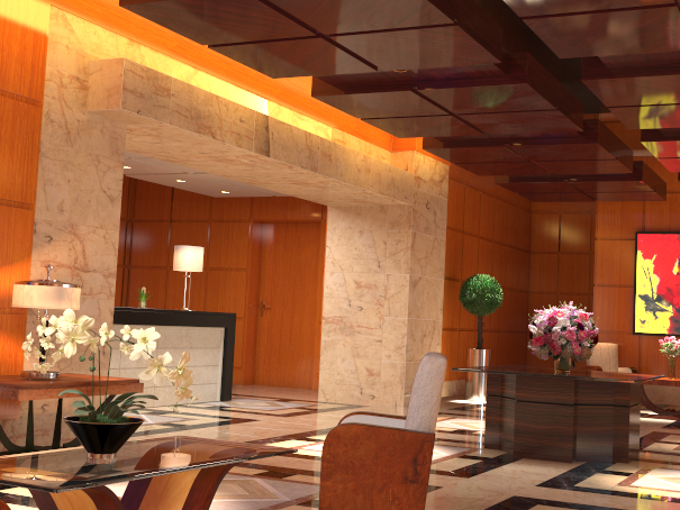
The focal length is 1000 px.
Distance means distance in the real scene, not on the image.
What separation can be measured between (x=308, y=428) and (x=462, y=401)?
5.18 m

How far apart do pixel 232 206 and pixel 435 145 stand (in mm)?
5203

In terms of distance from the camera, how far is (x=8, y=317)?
24.5 ft

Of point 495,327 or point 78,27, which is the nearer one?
point 78,27

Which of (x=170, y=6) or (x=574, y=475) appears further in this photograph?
(x=574, y=475)

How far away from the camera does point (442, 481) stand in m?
7.16

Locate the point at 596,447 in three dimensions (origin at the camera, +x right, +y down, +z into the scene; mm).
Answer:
(2234, 1680, 8645)

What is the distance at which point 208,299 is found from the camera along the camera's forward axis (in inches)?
650

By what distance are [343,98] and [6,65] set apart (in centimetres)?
339

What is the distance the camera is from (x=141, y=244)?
1724cm

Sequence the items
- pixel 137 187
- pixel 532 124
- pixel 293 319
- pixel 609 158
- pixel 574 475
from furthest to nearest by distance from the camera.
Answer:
pixel 137 187 → pixel 293 319 → pixel 609 158 → pixel 532 124 → pixel 574 475

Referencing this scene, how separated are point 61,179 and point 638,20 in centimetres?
457

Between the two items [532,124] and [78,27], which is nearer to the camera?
[78,27]

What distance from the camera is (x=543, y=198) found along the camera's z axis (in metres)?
16.2

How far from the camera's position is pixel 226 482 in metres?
6.69

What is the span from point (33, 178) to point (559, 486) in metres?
4.56

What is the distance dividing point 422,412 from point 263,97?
6.31 metres

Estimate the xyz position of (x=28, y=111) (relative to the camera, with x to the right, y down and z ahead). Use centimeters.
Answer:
(-237, -109, 762)

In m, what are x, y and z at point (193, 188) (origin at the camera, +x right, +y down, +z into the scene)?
(-2.12, -0.97, 14.55)

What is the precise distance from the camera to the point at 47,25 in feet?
25.7

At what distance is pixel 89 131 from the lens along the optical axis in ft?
27.2

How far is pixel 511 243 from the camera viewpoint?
1873 cm

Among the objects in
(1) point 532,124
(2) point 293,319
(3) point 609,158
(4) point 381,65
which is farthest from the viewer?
(2) point 293,319
